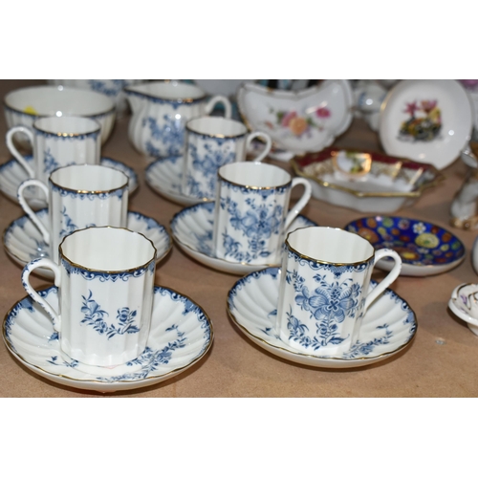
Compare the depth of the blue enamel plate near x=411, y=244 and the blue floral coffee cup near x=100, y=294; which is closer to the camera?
blue floral coffee cup

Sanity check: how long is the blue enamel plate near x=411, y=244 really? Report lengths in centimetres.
9.0

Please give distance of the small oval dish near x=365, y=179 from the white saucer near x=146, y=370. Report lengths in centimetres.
32.1

